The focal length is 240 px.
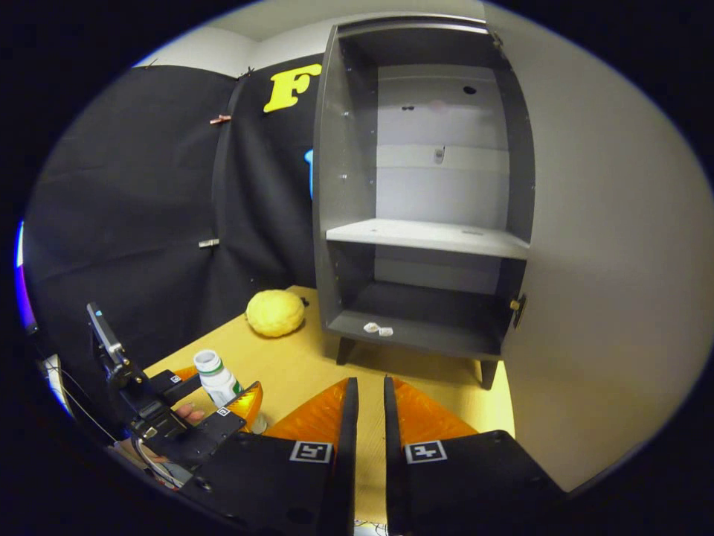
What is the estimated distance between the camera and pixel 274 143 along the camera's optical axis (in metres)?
0.797

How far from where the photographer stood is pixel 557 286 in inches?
6.79

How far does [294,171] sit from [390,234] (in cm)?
63.3

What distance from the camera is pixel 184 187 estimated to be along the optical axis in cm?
77.1

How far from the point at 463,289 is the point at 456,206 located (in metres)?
0.237

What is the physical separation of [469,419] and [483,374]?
0.121 m

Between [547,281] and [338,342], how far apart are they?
1.668 feet

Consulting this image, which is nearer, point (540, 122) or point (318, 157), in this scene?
point (540, 122)

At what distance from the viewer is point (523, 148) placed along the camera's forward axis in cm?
30.5

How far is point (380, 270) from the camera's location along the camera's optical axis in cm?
63.1

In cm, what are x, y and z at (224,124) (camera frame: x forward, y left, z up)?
(79.7, 63.2, 76.2)

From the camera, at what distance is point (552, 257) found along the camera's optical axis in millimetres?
192

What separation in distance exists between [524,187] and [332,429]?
0.472m

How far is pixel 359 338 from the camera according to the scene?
0.429 meters

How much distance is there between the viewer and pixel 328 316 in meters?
0.454

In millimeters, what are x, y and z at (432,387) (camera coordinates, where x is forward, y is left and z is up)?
(418, -153, -280)

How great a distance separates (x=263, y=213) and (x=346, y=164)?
0.543 metres

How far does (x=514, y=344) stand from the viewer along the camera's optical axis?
267mm

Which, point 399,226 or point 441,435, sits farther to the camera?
point 399,226

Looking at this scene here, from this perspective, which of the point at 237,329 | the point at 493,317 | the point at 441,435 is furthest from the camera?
the point at 237,329

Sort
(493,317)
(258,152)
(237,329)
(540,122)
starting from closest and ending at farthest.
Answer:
(540,122) → (493,317) → (237,329) → (258,152)

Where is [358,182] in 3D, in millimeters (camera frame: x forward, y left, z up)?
(472, -1, 203)
